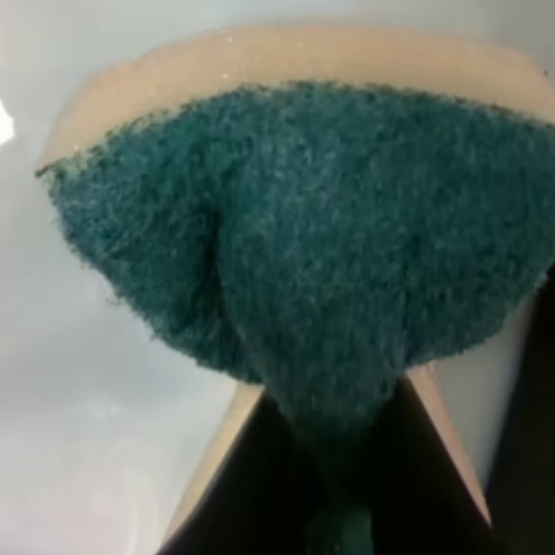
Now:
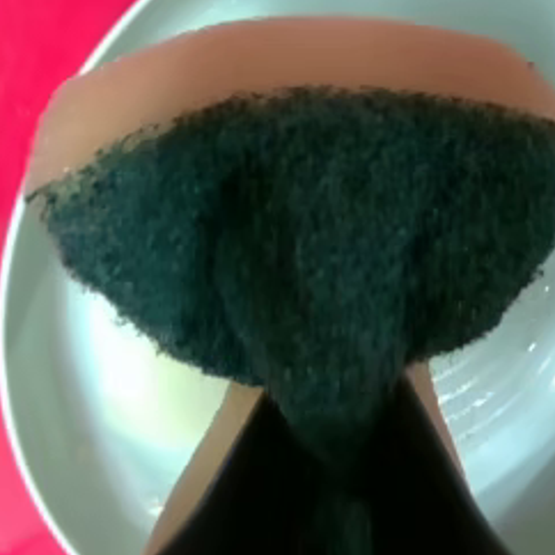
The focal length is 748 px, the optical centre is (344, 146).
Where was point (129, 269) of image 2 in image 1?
on the gripper
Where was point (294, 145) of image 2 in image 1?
moved
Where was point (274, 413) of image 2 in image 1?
on the gripper
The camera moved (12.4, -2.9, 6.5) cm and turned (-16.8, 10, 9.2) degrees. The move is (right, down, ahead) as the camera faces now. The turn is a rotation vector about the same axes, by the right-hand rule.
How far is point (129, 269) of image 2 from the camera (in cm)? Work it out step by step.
In image 1: it moves with the camera, so can't triangulate
Depth by eye ≈ 7.4 cm
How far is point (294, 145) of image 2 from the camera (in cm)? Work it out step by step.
In image 1: it moved, so can't triangulate
Depth by eye ≈ 7.0 cm
